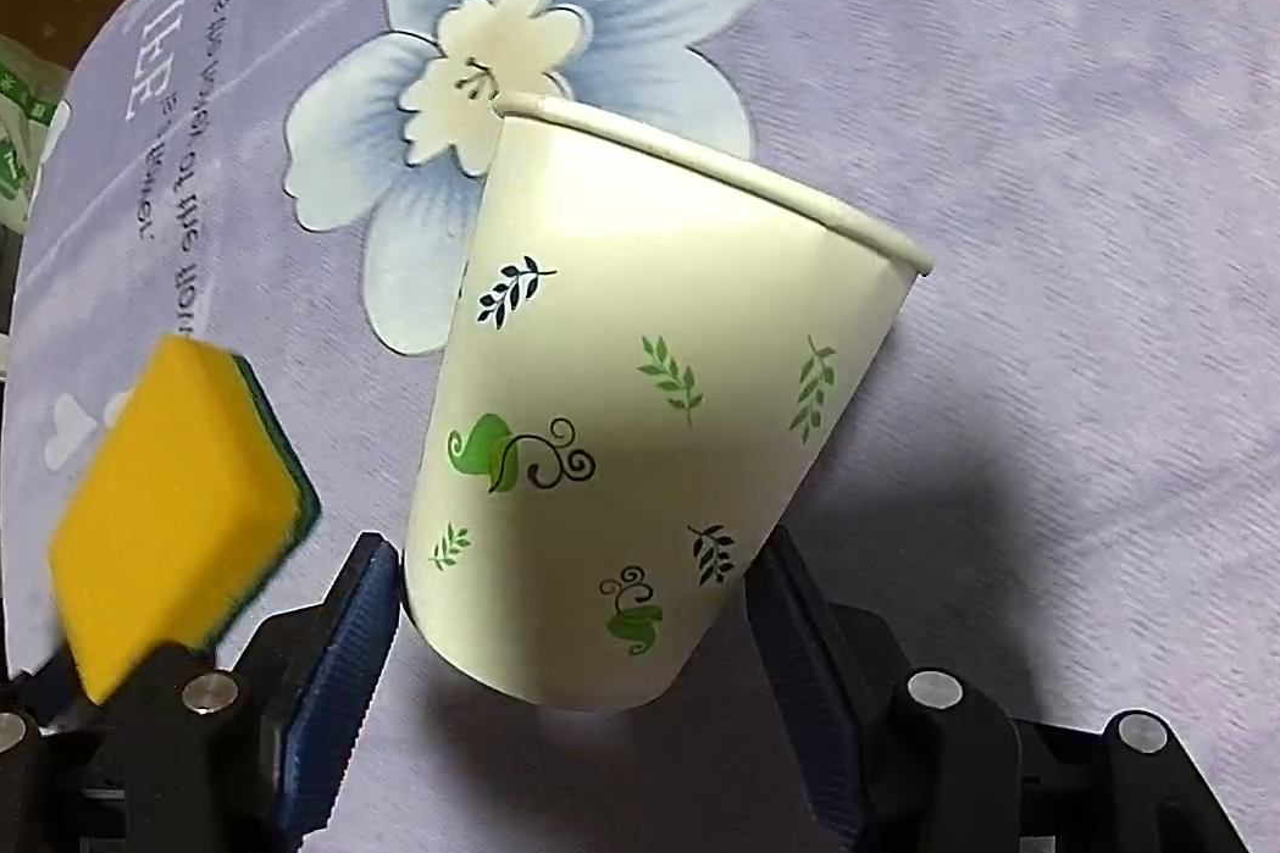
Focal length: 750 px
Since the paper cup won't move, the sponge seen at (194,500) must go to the right in the image to meet it.
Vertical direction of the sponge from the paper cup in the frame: down
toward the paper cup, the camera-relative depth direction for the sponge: closer
